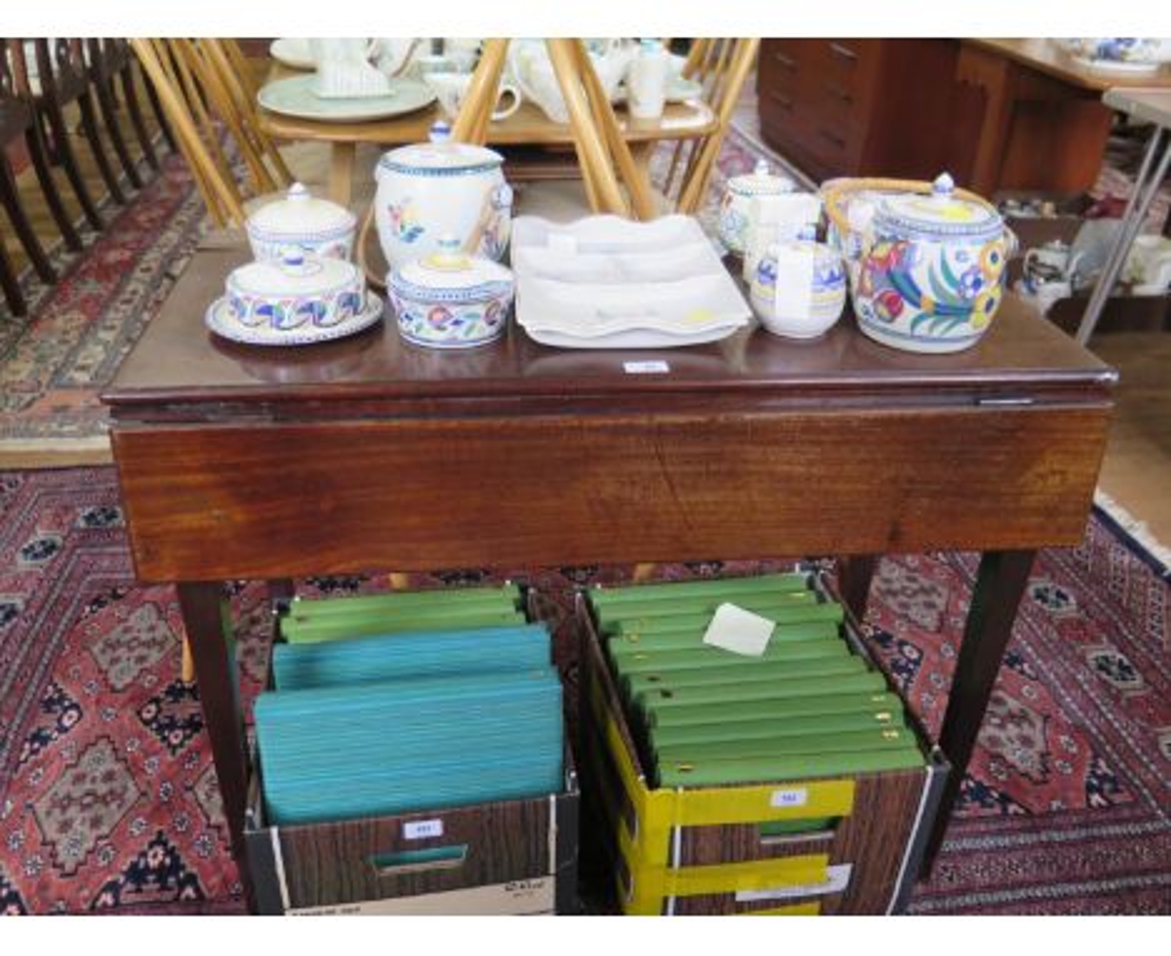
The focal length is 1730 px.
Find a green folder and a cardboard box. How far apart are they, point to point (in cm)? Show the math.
Green folder: pixel (786, 767), depth: about 165.4 cm
Cardboard box: pixel (731, 819), depth: about 165.5 cm
Difference across the image: about 7.3 cm
Depth difference = 165.5 - 165.4 = 0.1 cm
Distance = sqrt(difference across the image^2 + depth difference^2) = sqrt(7.3^2 + 0.1^2) = 7.3 cm
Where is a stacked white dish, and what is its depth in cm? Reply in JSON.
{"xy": [621, 284], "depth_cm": 161.9}
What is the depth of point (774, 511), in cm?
153.6
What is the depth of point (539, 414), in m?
1.490
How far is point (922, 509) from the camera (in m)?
1.548
